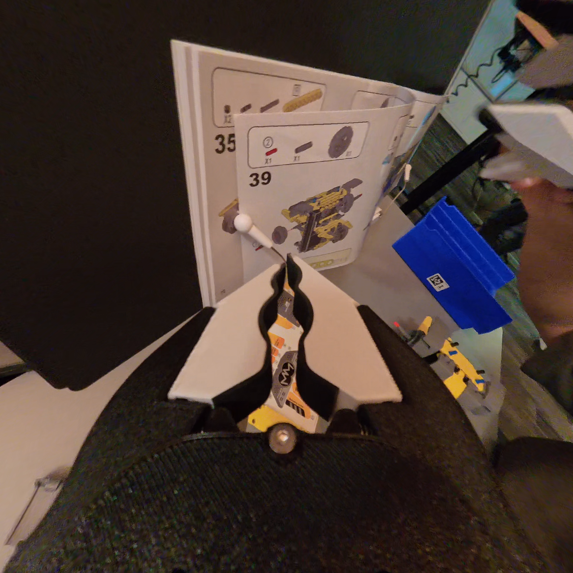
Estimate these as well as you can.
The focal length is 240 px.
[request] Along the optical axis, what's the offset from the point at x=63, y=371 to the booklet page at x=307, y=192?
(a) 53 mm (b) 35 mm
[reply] a
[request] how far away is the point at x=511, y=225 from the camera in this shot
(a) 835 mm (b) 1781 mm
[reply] b
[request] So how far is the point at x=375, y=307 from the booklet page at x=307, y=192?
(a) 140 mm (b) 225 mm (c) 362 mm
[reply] c
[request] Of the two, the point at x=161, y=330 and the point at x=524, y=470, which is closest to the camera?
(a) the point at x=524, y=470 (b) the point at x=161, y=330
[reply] b
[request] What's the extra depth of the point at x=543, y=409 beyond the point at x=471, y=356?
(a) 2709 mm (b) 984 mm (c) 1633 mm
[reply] c
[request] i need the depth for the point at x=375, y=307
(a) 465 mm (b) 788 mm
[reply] a
